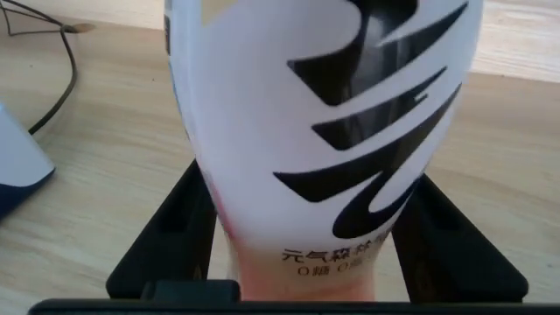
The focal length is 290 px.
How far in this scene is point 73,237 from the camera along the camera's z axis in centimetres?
18.2

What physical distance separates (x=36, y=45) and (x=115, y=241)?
411 mm

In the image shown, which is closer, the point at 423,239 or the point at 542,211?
the point at 423,239

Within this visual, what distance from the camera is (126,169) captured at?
226mm

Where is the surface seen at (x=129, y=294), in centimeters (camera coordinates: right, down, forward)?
(-3.3, 3.0, 6.2)

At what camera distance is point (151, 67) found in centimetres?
36.1

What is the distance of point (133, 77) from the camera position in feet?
1.12

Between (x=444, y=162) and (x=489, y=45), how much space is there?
20.7cm

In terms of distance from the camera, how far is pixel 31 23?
0.47m

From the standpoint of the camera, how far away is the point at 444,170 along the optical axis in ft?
0.75

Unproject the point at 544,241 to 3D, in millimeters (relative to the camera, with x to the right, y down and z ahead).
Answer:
(169, 54, 182)

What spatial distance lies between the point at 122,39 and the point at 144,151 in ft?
0.94

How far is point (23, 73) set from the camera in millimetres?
351

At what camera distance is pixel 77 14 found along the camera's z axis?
1.633ft

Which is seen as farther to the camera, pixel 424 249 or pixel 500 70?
pixel 500 70

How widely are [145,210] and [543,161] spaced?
0.32 m

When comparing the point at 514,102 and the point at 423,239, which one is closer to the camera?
the point at 423,239

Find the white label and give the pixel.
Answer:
(324, 131)
